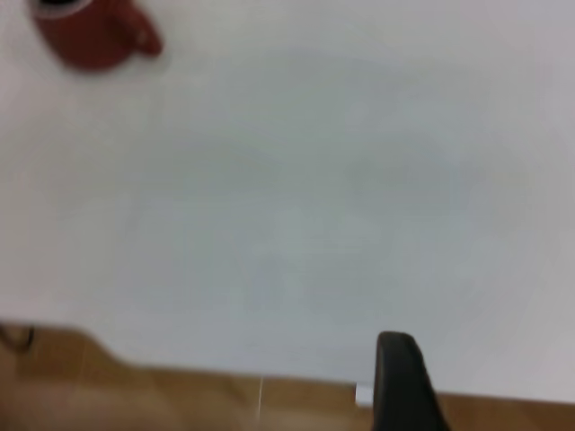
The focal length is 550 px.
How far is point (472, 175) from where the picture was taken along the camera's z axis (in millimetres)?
504

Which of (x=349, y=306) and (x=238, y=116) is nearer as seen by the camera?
(x=349, y=306)

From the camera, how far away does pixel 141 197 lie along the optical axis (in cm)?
50.0

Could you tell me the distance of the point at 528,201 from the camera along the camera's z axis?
0.496 metres

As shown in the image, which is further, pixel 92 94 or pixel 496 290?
pixel 92 94

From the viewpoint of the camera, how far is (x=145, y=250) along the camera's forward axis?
484mm

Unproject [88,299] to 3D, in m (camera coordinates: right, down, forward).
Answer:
(-0.166, 0.068, 0.471)

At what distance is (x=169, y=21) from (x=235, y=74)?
0.091 m

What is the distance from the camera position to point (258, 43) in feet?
1.793

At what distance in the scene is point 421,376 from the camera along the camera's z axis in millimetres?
104

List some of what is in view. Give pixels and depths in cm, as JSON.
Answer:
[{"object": "red cup", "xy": [94, 40], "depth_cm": 48.8}]

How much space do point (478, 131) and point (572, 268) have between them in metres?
0.147

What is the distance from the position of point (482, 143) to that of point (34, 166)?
0.416m

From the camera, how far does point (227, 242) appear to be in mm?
486

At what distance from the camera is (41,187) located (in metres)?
0.503

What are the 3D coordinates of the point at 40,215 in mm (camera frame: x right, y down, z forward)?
(-217, -4, 495)

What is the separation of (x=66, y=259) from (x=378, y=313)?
0.901 ft
